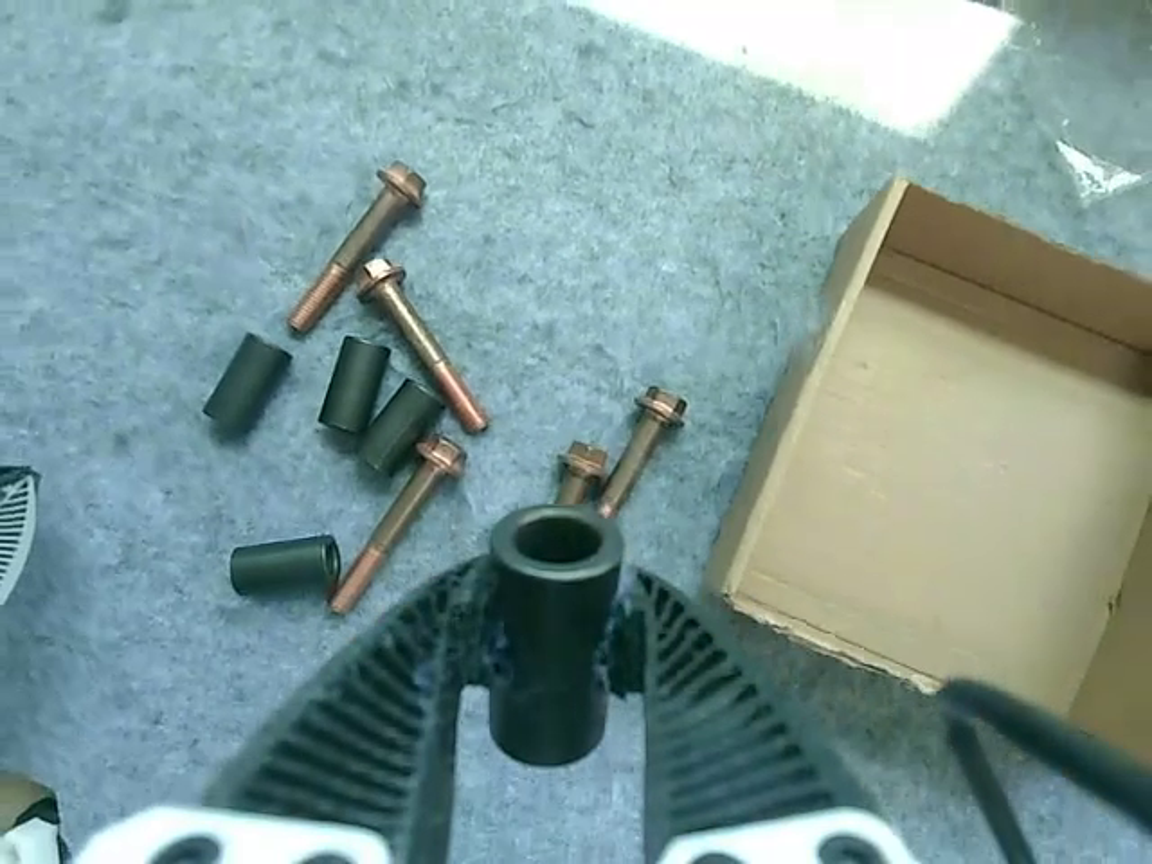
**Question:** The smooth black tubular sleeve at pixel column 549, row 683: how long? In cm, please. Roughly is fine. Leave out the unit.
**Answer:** 4

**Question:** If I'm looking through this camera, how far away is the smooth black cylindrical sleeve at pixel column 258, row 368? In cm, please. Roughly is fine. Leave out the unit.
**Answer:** 30

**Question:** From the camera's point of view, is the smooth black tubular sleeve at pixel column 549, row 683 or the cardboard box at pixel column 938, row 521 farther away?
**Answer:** cardboard box

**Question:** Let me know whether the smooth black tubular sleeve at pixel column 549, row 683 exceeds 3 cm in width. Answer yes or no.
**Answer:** No.

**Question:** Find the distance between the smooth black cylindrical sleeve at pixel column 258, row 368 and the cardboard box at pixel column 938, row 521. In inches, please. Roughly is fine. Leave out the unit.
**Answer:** 10

